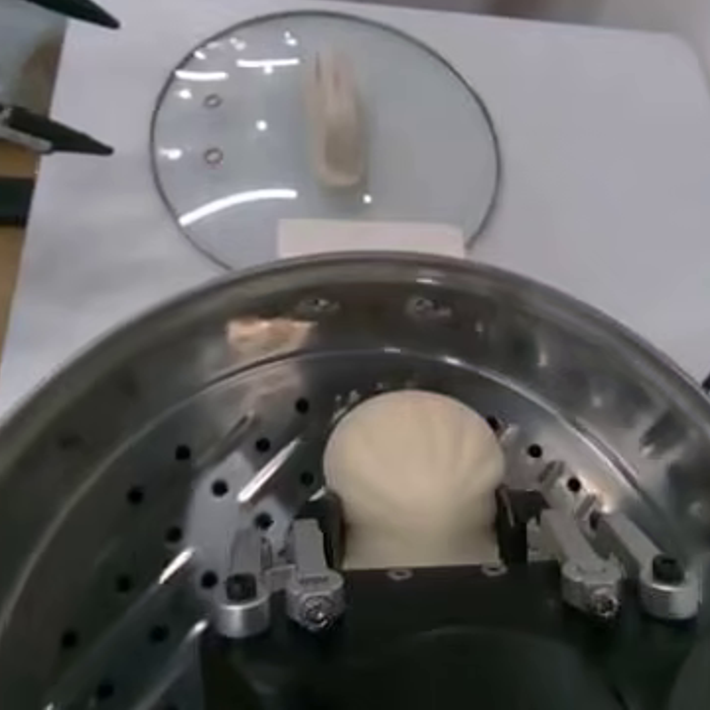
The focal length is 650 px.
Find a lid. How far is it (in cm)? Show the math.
Position in the image: (233, 135)
Opposite edges: (151, 153), (486, 113)
Size in the image = √((486 - 151)² + (153 - 113)²) = 337 px
Real size ≈ 27.6 cm
Distance from the camera = focal length × real size / size in the image = 650 × 27.6 / 337 = 53.2 cm
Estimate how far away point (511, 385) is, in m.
0.29
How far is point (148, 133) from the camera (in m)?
0.50
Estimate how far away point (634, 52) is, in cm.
63.1
